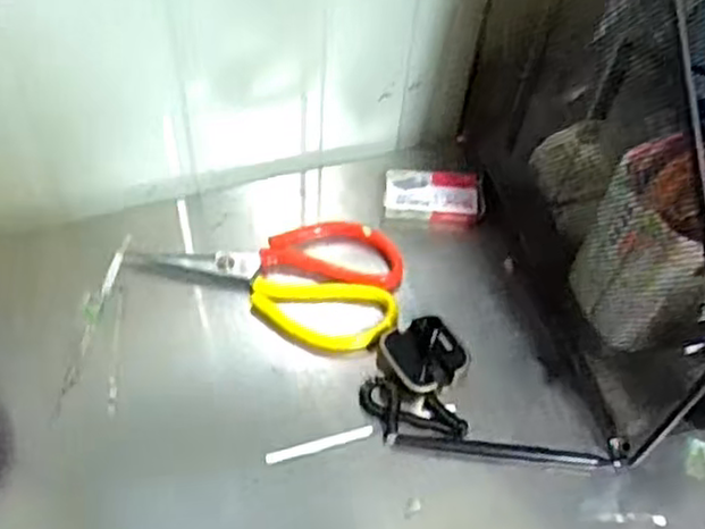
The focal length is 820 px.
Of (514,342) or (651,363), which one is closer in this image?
(651,363)

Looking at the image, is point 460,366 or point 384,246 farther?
point 384,246

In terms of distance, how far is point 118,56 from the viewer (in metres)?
0.510

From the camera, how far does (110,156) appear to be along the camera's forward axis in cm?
56.5

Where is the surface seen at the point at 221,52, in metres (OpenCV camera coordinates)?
(-0.085, -0.138, 0.532)

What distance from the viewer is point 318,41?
1.799 ft

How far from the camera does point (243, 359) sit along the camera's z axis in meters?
0.533

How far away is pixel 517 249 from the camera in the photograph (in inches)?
22.73

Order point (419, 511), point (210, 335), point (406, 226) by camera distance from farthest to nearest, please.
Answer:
1. point (406, 226)
2. point (210, 335)
3. point (419, 511)

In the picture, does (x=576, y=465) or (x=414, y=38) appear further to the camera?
(x=414, y=38)

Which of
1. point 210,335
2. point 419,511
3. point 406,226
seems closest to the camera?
point 419,511

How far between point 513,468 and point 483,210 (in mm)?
189

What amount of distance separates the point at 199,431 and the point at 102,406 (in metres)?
0.064

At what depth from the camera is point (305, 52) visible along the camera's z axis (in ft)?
1.815

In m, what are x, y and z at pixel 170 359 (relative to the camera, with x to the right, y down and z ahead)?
(-0.119, 0.062, 0.532)

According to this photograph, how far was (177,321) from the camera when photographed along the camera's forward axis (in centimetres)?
54.8

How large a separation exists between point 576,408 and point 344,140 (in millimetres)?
259

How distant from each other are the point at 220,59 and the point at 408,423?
0.866ft

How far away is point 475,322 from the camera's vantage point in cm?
55.4

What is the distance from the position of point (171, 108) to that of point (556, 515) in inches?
14.01

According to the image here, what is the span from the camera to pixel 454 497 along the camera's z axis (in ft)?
1.598

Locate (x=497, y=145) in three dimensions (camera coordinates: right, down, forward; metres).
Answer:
(0.102, -0.084, 0.585)

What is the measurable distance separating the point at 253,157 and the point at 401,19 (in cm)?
14.8
